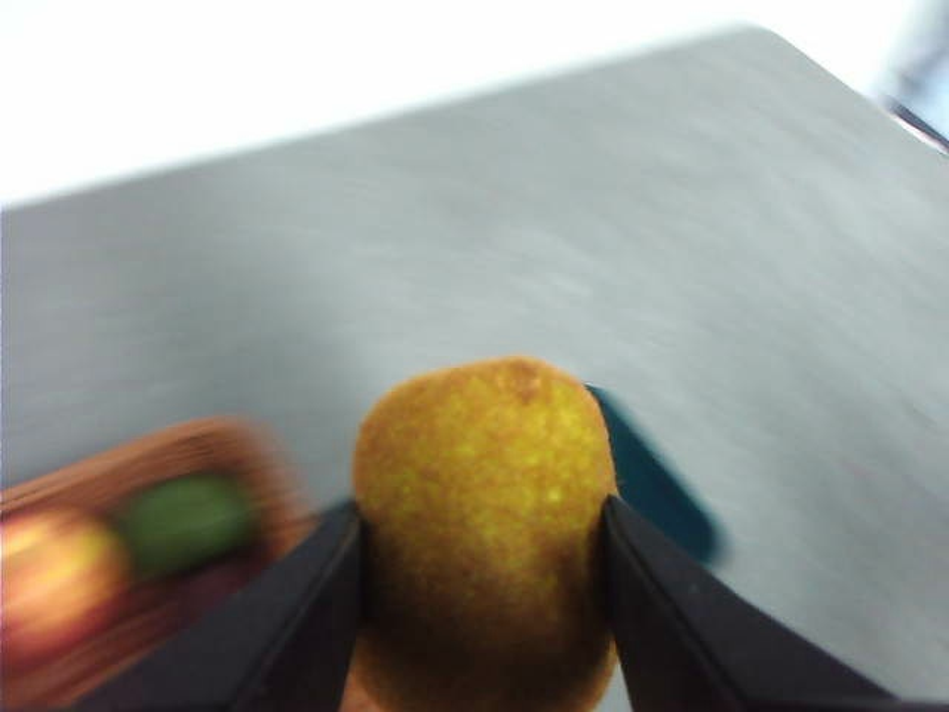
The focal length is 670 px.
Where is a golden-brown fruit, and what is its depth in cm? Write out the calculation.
Position in the image: (482, 466)
Endpoints: (366, 534), (596, 534)
Apparent size = 596 - 366 = 230 px
Actual size ≈ 3.8 cm
Depth = focal length · actual size / apparent size = 670 · 3.8 / 230 = 11.1 cm
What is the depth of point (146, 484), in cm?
38.9
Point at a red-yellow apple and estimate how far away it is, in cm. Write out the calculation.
Position in the image: (67, 567)
Endpoints: (65, 509), (65, 650)
Apparent size = 650 - 509 = 141 px
Actual size ≈ 7.4 cm
Depth = focal length · actual size / apparent size = 670 · 7.4 / 141 = 35.2 cm
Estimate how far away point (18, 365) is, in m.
0.479
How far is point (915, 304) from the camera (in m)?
0.670
